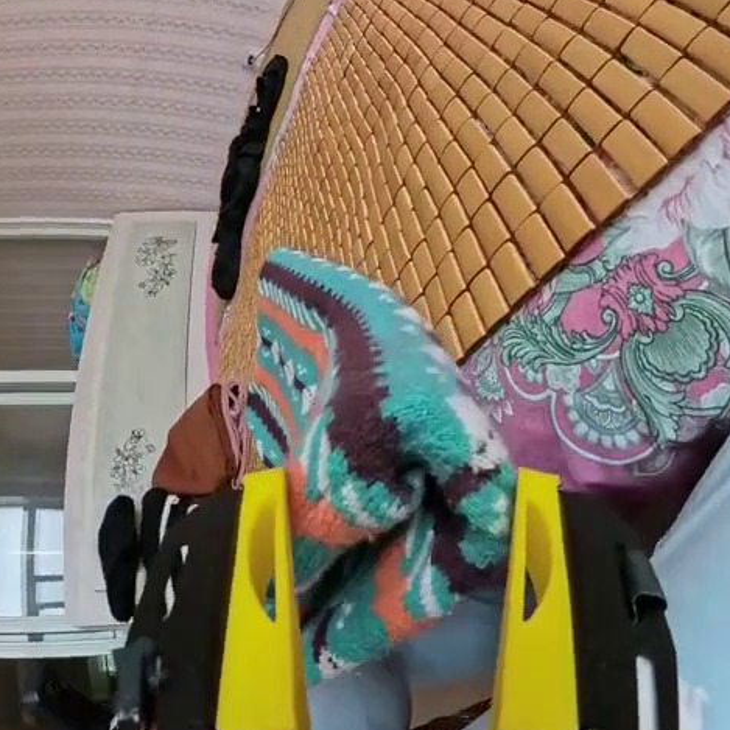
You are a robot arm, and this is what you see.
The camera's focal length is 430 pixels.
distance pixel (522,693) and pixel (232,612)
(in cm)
About 5.3 cm.
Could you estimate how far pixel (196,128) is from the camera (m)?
The depth is 1.760 m.
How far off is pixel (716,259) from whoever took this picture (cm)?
14.6 cm or so.
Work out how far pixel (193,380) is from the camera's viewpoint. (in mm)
About 1564 mm.
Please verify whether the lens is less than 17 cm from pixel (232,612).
yes
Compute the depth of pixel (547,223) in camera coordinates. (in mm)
Roughly 227 mm.
